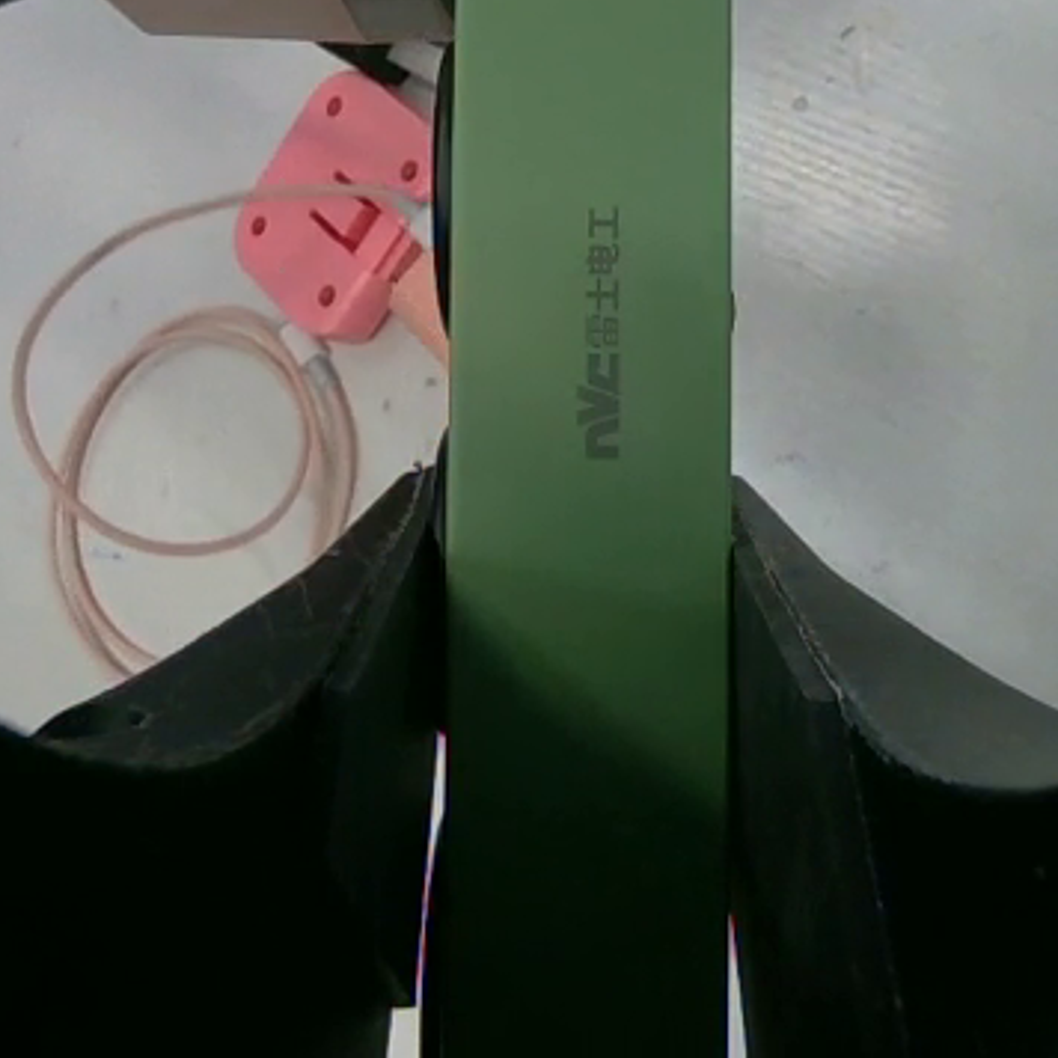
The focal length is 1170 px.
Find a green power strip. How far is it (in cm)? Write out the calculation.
Pixel: (586, 479)
Endpoints: (454, 343), (728, 345)
Size in the image = sqrt((728 - 454)**2 + (345 - 343)**2) = 274 px
True size ~ 2.7 cm
Depth = focal length * true size / size in the image = 1170 * 2.7 / 274 = 11.5 cm
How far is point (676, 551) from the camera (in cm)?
11.4
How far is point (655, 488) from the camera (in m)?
0.12
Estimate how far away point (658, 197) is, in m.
0.12
